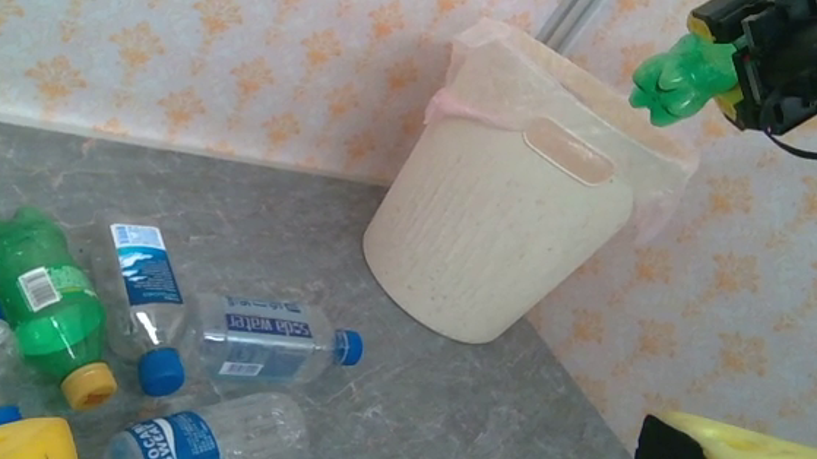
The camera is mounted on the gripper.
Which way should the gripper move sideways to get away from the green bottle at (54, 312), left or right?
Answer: Right.
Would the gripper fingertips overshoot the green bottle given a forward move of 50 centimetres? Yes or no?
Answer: Yes.
